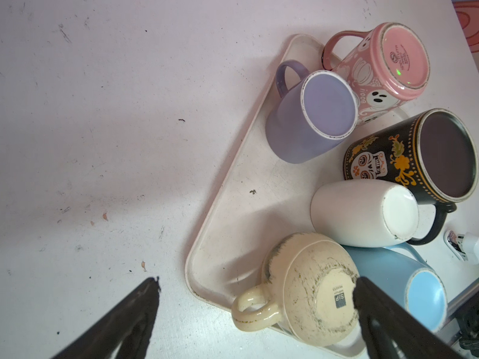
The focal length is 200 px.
Relative to the black mug at pixel (421, 153), is a leftward gripper move in the camera view a move toward or away from it? away from
If the black mug at pixel (421, 153) drifted to the left in the image and the tan handle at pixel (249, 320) didn't move, would the two get closer horizontally? yes
